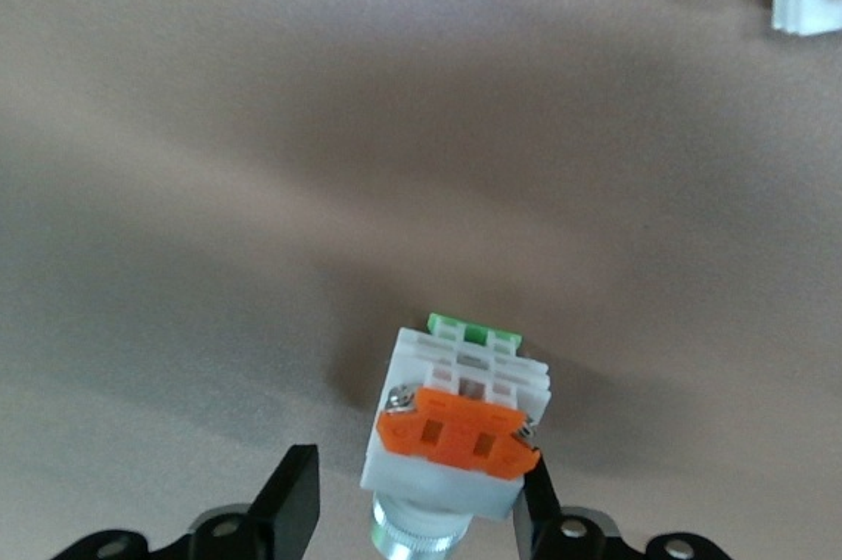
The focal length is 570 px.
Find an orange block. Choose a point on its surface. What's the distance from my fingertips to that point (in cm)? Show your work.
Where the fingertips would meet: pixel (414, 475), depth ≈ 16.4 cm
Orange block: pixel (456, 431), depth ≈ 12.1 cm
Ahead = object depth − fingertip depth = 12.1 − 16.4 = -4.3 cm
Right of the fingertips ≈ 1.2 cm
Down from the fingertips ≈ -2.6 cm
Distance = √(ahead² + right² + down²) = √((-4.3)² + 1.2² + (-2.6)²) = 5.2 cm
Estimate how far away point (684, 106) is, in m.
0.116
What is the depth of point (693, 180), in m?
0.123
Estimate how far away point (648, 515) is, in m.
0.173
